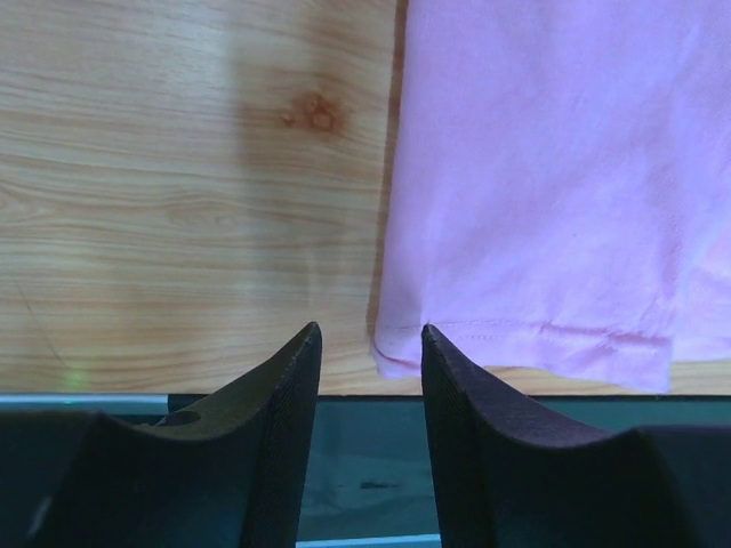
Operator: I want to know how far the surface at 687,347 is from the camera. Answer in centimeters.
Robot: The camera is 19.1 cm from the surface at 687,347.
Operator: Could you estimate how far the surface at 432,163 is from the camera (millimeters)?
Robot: I'd estimate 129 mm.
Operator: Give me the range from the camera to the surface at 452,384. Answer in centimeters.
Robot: Maybe 9.4 cm.
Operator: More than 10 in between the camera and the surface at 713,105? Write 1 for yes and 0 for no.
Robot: 0
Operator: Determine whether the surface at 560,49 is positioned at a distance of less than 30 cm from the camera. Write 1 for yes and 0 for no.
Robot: 1
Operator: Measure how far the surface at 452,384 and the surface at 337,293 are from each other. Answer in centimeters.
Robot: About 7.2 cm.
